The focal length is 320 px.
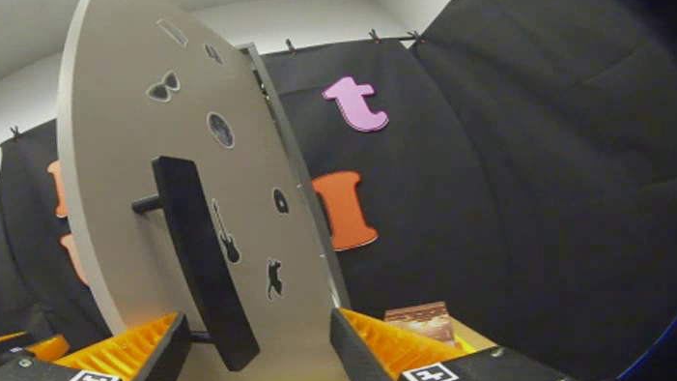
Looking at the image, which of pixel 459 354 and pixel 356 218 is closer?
pixel 459 354

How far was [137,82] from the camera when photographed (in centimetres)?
15.8

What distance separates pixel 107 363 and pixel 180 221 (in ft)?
0.274

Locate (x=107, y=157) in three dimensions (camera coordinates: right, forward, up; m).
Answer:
(-0.109, 0.117, 0.020)

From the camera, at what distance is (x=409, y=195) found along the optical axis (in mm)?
1054

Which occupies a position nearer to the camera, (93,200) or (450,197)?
(93,200)

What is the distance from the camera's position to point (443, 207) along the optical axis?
3.448 feet

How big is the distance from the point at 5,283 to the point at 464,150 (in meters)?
2.049

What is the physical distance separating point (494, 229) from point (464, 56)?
0.713m

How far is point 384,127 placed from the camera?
1097 mm

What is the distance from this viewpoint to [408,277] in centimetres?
101.1

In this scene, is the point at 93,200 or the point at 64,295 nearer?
the point at 93,200

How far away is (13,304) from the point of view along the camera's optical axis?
2.231 ft

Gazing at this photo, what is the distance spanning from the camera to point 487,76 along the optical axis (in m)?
0.939

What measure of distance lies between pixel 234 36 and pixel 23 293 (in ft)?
6.589

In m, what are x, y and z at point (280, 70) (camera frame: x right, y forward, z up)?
(-0.210, 1.156, 0.558)

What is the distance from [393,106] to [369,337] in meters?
1.106

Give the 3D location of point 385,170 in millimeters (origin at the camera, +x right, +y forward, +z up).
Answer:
(167, 1066, 77)

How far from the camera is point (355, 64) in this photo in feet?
3.799

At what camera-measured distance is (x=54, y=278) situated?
0.805 metres

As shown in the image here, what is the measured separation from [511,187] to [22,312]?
2088 mm
